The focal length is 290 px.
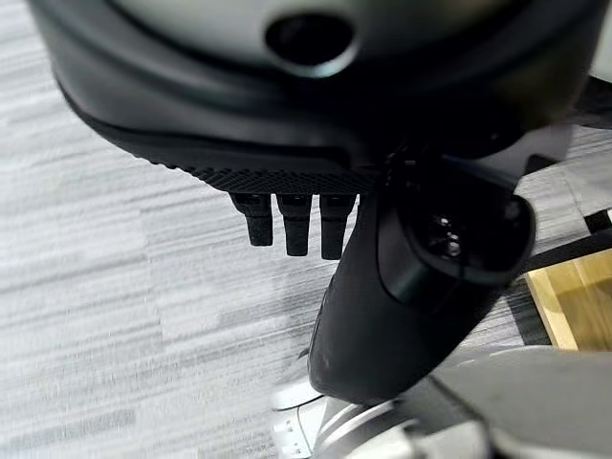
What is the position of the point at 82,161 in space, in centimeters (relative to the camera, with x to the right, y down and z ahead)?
(-50.2, -16.7, 60.7)

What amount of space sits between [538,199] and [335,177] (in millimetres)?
722

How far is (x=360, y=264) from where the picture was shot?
6.7 centimetres

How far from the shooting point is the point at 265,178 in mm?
72

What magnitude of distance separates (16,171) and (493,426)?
34.47 inches

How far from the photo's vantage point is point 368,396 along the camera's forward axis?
0.087m

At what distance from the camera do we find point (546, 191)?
24.48 inches

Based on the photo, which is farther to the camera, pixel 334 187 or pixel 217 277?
pixel 217 277

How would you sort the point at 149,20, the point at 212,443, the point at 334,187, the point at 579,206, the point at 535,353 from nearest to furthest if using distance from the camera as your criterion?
1. the point at 149,20
2. the point at 334,187
3. the point at 535,353
4. the point at 212,443
5. the point at 579,206

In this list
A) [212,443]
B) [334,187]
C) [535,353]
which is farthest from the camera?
[212,443]

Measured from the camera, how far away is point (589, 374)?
0.125m

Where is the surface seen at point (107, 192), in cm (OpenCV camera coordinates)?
(-43.9, -9.9, 59.5)

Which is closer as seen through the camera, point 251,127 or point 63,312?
point 251,127

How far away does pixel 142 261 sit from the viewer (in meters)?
0.568

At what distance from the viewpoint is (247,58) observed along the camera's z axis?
4.3 cm

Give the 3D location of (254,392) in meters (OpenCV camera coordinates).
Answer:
(-0.120, 0.276, 0.525)

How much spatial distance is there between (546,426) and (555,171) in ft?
2.446

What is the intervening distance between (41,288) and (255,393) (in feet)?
1.494

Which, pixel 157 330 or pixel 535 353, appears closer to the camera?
pixel 535 353

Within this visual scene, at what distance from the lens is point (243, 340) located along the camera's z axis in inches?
21.62

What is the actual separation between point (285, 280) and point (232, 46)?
0.541m

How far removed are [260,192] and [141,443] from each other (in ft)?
2.070

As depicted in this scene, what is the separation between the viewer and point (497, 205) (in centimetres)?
5.9
